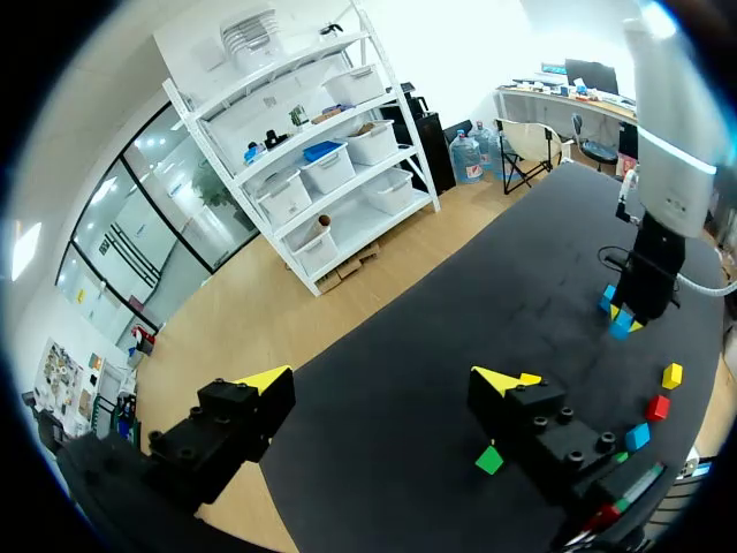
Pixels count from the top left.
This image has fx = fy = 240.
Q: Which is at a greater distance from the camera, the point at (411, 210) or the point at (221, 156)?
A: the point at (411, 210)
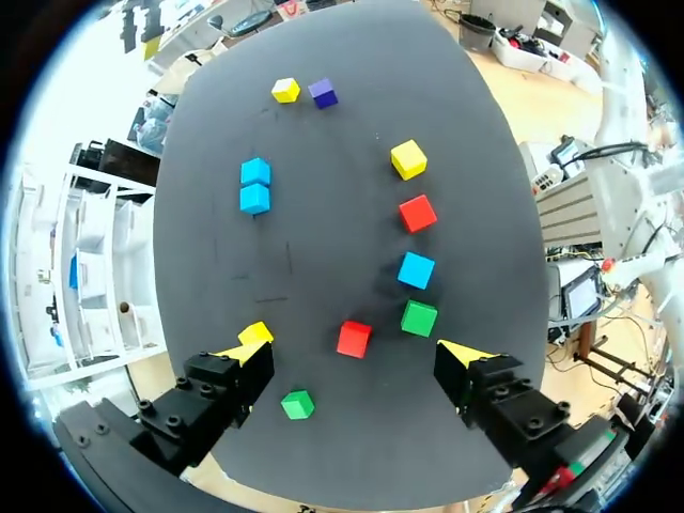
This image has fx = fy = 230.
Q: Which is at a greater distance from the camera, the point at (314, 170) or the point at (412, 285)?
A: the point at (314, 170)
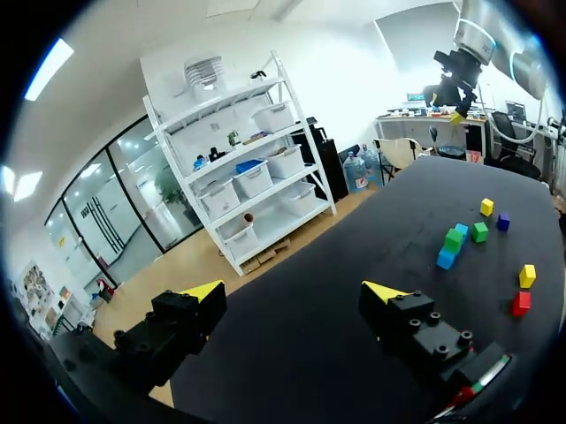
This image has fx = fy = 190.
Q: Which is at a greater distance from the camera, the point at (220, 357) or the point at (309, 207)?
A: the point at (309, 207)
